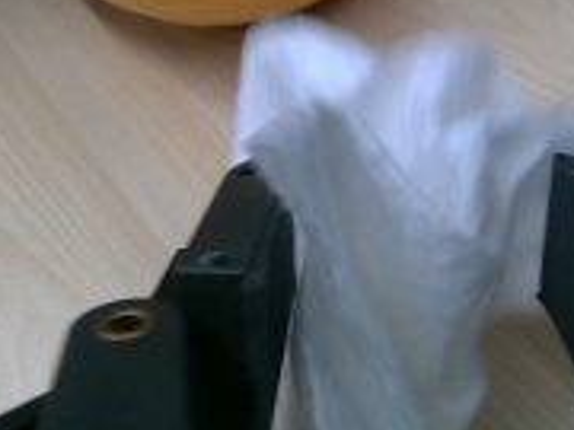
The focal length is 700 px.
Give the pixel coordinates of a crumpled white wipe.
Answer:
(397, 189)

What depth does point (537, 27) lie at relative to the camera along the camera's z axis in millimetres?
210

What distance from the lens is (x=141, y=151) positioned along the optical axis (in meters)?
0.20

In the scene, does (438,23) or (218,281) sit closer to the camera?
(218,281)

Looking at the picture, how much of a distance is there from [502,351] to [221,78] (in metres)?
0.12

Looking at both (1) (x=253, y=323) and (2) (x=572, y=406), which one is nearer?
(1) (x=253, y=323)

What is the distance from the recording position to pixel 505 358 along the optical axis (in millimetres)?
152

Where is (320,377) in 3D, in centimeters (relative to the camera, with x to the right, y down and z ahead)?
(0.5, 2.1, 9.3)

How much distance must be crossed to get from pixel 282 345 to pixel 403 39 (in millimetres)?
151

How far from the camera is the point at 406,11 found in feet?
0.73

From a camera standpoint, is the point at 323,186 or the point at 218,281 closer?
the point at 218,281

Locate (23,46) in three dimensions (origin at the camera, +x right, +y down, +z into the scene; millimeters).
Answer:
(-89, -58, 242)

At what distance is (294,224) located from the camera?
0.10 metres

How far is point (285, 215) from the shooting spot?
0.303 feet

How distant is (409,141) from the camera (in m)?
0.09

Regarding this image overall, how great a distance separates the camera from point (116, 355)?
0.214 ft

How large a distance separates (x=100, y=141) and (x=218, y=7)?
5.3cm

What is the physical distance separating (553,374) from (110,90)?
0.503 feet
